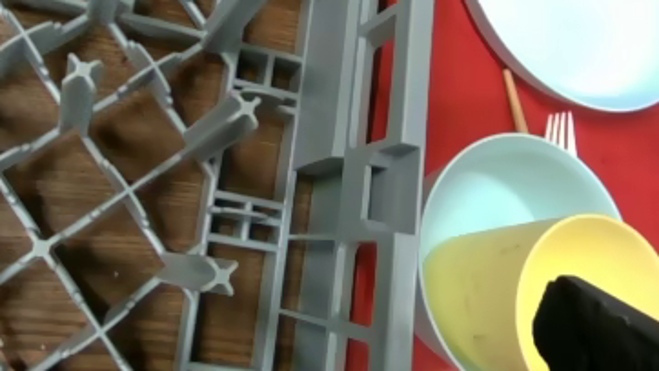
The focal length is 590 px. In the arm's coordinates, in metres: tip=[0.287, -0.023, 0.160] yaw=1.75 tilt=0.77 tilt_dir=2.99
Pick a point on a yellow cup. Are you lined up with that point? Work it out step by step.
Yellow cup: pixel (490, 295)
Going straight down, the gripper lands at: (132, 276)
Error right in the image ≈ 0.122 m
Error up in the image ≈ -0.005 m
Image right, in the arm's axes = (cos(yaw), sin(yaw)) = (cos(1.75), sin(1.75)) = (-0.178, 0.984)
Image up, in the arm's axes = (-sin(yaw), cos(yaw)) = (-0.984, -0.178)
Move = error right · image right + error up · image up = 0.122 · (-0.178, 0.984) + (-0.005) · (-0.984, -0.178) = (-0.017, 0.121) m
Goal = tip + move = (0.287, -0.023) + (-0.017, 0.121) = (0.270, 0.098) m
Distance to move = √((-0.017)² + 0.121²) = 0.122 m
Lined up (within 0.02 m)? 0.122 ≥ 0.02, so no
